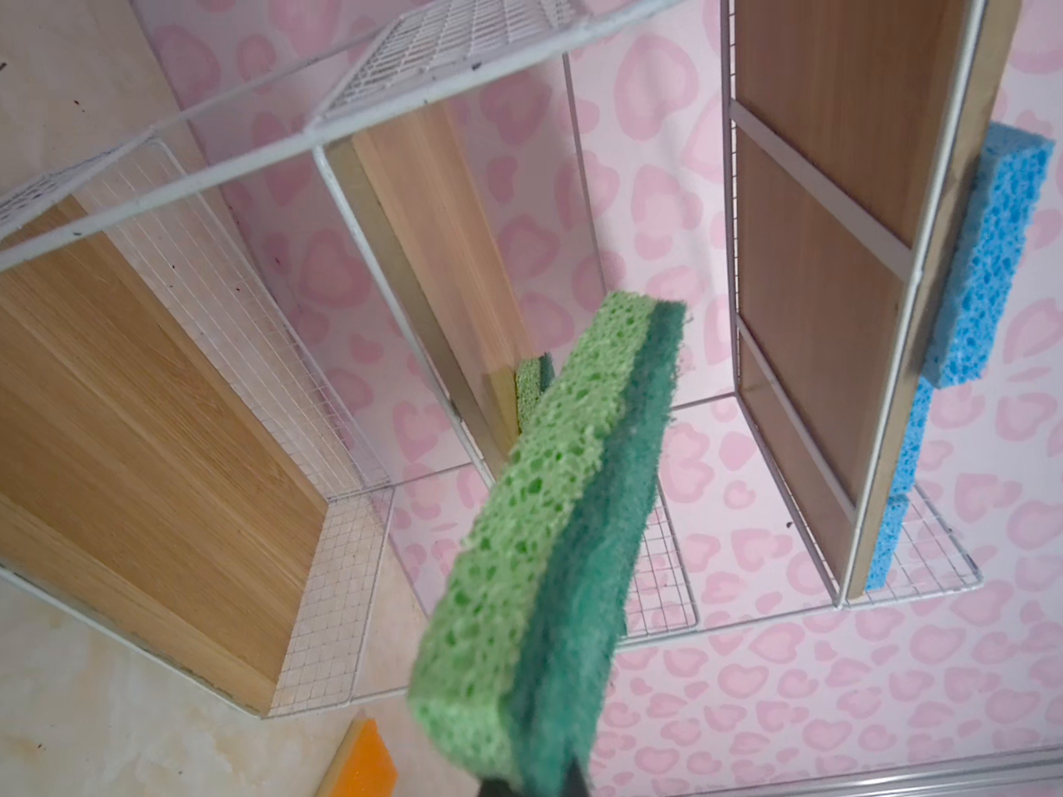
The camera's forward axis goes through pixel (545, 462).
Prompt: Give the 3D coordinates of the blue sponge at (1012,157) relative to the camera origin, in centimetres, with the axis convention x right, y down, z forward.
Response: (13.6, -8.1, 14.6)

